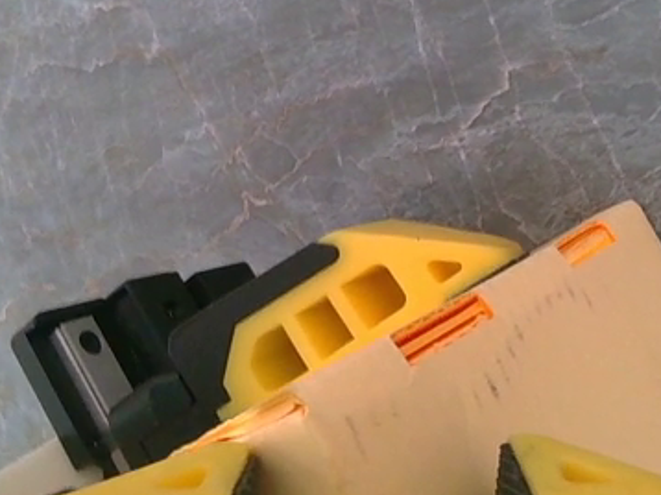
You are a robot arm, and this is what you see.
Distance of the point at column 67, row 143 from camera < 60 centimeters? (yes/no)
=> Yes.
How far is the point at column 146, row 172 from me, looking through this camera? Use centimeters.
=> 27.9 centimeters.
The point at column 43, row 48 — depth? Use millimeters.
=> 310 millimeters.
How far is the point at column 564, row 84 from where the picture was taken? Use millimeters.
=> 156 millimeters.
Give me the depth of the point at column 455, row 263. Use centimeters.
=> 14.2 centimeters.
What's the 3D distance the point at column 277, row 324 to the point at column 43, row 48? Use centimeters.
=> 22.4 centimeters.
